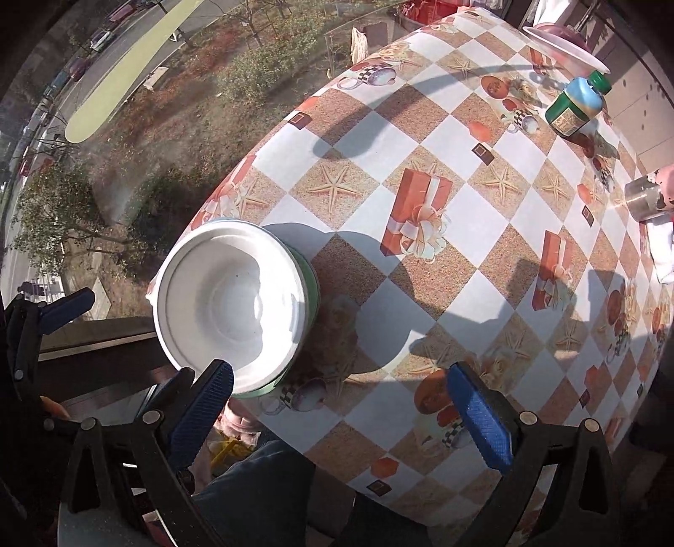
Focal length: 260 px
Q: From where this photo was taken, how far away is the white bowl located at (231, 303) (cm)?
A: Roughly 20.6 centimetres.
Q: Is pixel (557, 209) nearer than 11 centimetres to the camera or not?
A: no
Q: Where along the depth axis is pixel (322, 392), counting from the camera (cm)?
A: Approximately 23.4 centimetres.
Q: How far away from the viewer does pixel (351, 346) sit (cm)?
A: About 23.4 centimetres.
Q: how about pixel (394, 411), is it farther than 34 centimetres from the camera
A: no
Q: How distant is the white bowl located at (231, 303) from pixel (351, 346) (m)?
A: My estimate is 0.112 metres.
